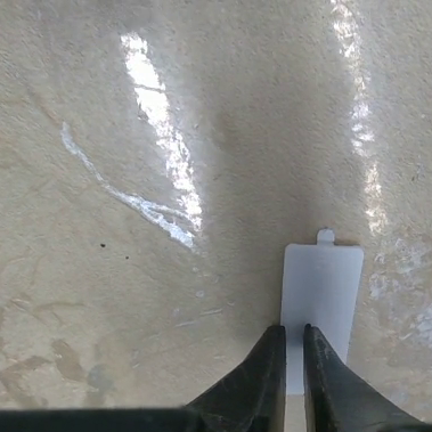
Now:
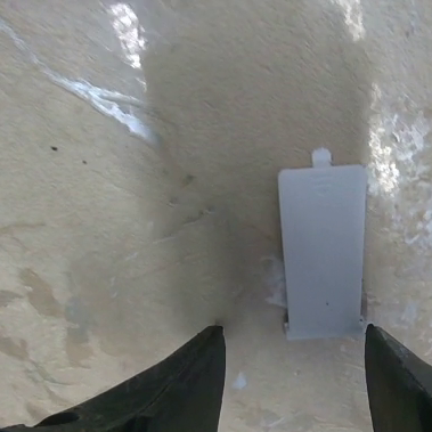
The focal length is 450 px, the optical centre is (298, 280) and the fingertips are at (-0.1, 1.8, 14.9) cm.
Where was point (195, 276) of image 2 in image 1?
[210, 355]
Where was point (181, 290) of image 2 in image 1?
[196, 365]
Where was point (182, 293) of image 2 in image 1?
[196, 368]
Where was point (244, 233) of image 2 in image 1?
[258, 322]
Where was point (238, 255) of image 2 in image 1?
[250, 340]
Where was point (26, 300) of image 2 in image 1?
[54, 365]
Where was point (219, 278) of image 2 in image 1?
[231, 358]
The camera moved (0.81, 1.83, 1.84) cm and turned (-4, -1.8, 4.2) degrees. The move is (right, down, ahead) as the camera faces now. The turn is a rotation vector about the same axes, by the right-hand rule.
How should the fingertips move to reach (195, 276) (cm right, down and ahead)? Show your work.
Same point in image 1: (210, 355)
Lens distortion: small
Without the rotation = (210, 355) rotated by (4, 1.8, -4.2) degrees = (230, 328)
Parallax in y = 328 − 276 = 52 px
Pixels from centre = 328 − 280 = 48 px
Depth = (focal length × move down − pixels from centre × move ahead) ÷ parallax = (450 × 1.83 − 48 × 1.84) ÷ 52 = (823.5 − 88.32) ÷ 52 = 735.18 ÷ 52 = 14.1 cm
Right of the camera = (x − centre x) × depth ÷ focal length = (195 − 298) × 14.1 ÷ 450 = -3.2 cm
Down from the camera = (y − centre y) × depth ÷ focal length = (276 − 280) × 14.1 ÷ 450 = -0.1 cm
Offset = (right, down, depth) − fingertips = (-3.2, -0.1, 14.1) − (-0.1, 1.8, 14.9) = (-3.1, -1.9, -0.8) cm
If I closed now, would that point be between the fingertips? maybe
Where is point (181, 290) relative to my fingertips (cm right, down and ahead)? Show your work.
Same point in image 1: (196, 365)
Lens distortion: small
Without the rotation = (196, 365) rotated by (4, 1.8, -4.2) degrees = (217, 339)
Parallax in y = 339 − 290 = 49 px
Pixels from centre = 339 − 280 = 59 px
Depth = (focal length × move down − pixels from centre × move ahead) ÷ parallax = (450 × 1.83 − 59 × 1.84) ÷ 49 = (823.5 − 108.56) ÷ 49 = 714.94 ÷ 49 = 14.6 cm
Right of the camera = (x − centre x) × depth ÷ focal length = (181 − 298) × 14.6 ÷ 450 = -3.8 cm
Down from the camera = (y − centre y) × depth ÷ focal length = (290 − 280) × 14.6 ÷ 450 = 0.3 cm
Offset = (right, down, depth) − fingertips = (-3.8, 0.3, 14.6) − (-0.1, 1.8, 14.9) = (-3.7, -1.5, -0.3) cm
If I closed now, would that point be between the fingertips? maybe
